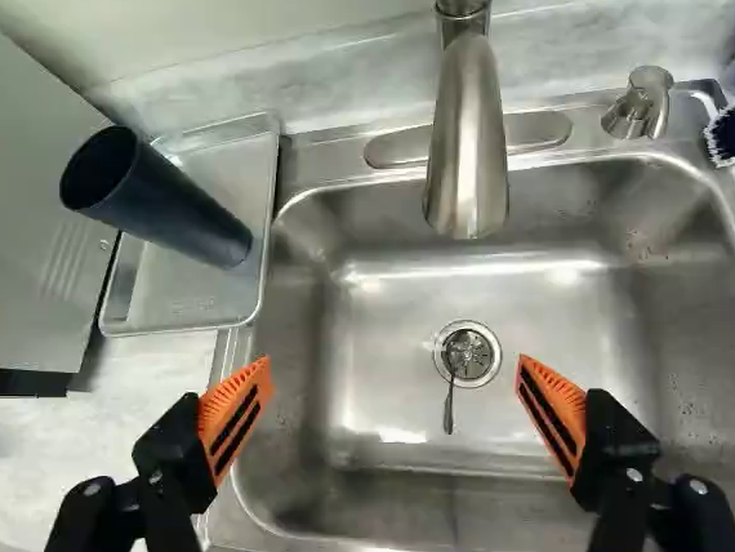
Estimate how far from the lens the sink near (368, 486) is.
40.7 cm, roughly.
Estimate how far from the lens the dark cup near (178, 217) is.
32.4 cm, roughly.
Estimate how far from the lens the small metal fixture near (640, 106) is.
31.7 cm, roughly.
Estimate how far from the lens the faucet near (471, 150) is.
16.5 cm, roughly.
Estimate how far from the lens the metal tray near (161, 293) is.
43.9 cm, roughly.
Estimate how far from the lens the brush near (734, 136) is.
28.5 cm, roughly.
